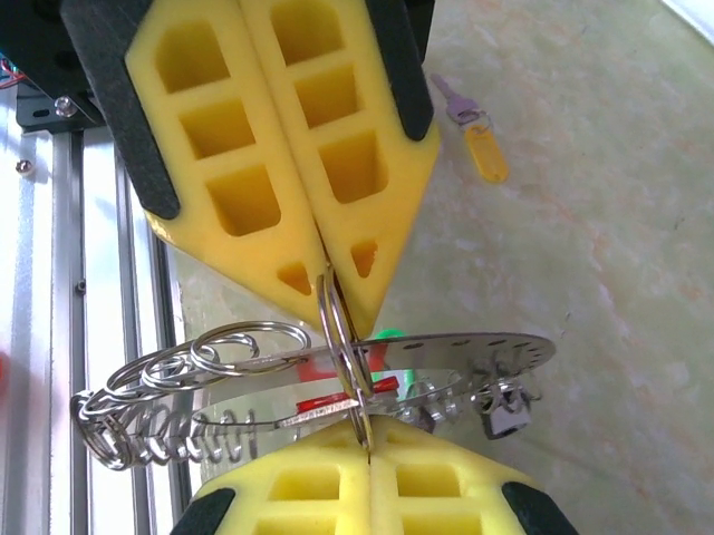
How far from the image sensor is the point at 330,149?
7.4cm

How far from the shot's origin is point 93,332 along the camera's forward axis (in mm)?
251

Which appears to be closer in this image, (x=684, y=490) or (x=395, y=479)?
(x=395, y=479)

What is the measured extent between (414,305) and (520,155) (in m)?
0.142

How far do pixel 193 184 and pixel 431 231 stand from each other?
0.228 m

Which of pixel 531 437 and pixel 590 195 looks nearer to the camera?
pixel 531 437

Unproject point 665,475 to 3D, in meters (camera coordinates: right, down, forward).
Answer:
(0.165, 0.112, 0.232)

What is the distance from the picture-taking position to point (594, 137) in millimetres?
323

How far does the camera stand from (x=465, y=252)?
0.920ft

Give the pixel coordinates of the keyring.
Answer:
(469, 349)

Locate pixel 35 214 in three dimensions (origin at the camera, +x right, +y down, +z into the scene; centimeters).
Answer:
(-20.9, -3.5, 27.7)

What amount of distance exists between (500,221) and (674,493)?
0.179 meters

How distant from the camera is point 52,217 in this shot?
0.908 ft

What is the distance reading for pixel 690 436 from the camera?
0.241 meters

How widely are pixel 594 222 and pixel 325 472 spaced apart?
0.933ft

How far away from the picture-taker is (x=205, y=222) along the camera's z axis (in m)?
0.071

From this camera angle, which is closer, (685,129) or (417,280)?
(417,280)

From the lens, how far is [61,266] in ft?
0.870
